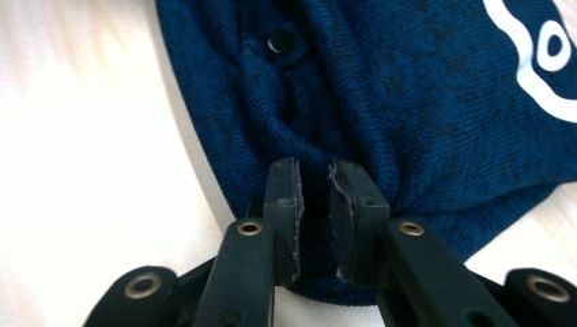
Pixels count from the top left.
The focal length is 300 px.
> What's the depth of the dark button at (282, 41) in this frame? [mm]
approximately 115 mm
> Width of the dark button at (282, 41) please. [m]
approximately 0.011 m
